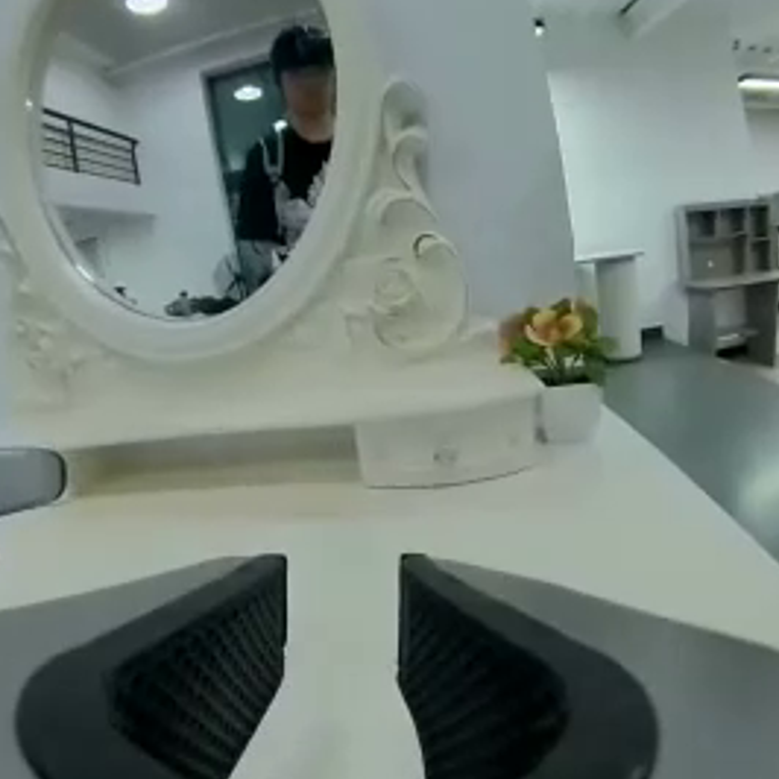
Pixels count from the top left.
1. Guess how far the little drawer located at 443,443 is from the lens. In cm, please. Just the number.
39.0
